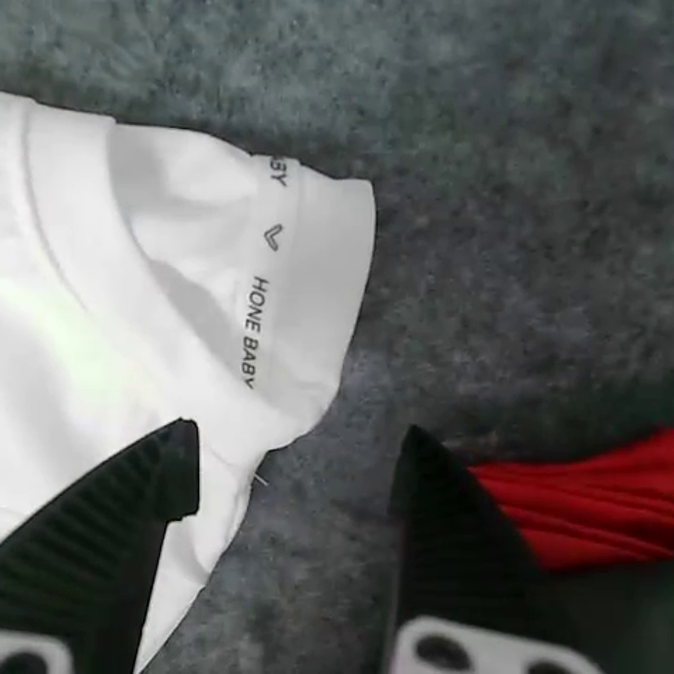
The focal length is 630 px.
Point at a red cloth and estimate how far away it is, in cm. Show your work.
Position in the image: (607, 509)
Opposite edges: (578, 462), (597, 564)
Size in pixels = sqrt((597 - 578)**2 + (564 - 462)**2) = 104 px
Real size ~ 2.6 cm
Depth = focal length * real size / size in pixels = 630 * 2.6 / 104 = 15.8 cm
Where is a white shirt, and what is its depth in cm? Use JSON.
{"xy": [27, 284], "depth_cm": 16.2}
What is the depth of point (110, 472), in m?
0.109
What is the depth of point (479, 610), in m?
0.081
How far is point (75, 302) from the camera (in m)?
0.161
